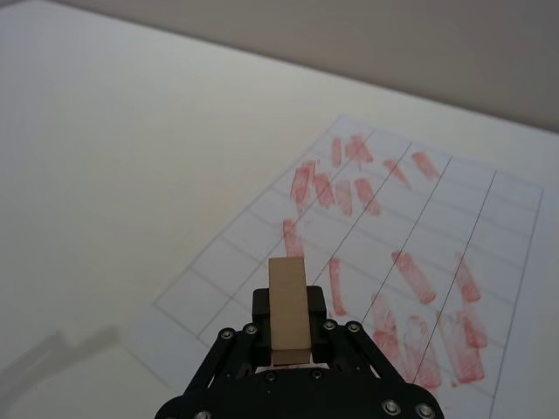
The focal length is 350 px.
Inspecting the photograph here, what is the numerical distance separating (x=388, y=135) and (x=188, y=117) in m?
0.20

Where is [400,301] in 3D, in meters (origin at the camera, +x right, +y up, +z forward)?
(0.081, -0.060, 0.225)

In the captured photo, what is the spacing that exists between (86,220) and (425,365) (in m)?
0.26

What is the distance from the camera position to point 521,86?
33.8 cm

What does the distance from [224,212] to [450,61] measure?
0.932 ft

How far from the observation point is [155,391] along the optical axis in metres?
0.19

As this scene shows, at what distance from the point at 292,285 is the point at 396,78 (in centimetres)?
32.3

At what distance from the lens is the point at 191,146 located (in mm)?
329

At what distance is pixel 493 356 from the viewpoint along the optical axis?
20.3 cm

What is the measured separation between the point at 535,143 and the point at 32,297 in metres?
0.44

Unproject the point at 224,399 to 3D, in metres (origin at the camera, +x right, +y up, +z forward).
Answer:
(-0.017, -0.061, 0.110)

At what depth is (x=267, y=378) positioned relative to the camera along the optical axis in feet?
0.39

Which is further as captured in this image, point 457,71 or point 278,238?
point 457,71

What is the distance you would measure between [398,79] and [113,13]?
46.2 cm

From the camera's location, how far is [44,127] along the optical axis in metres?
0.35

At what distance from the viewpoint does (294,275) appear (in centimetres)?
16.9

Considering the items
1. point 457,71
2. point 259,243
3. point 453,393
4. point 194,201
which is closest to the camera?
point 453,393

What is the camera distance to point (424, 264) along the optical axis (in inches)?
9.60

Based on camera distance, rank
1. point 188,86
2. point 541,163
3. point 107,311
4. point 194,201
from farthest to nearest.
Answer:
point 188,86, point 541,163, point 194,201, point 107,311

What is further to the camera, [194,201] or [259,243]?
[194,201]

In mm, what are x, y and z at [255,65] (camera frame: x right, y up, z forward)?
(-27, 181, 430)

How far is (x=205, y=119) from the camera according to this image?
355 millimetres

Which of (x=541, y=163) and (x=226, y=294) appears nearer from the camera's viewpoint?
(x=226, y=294)
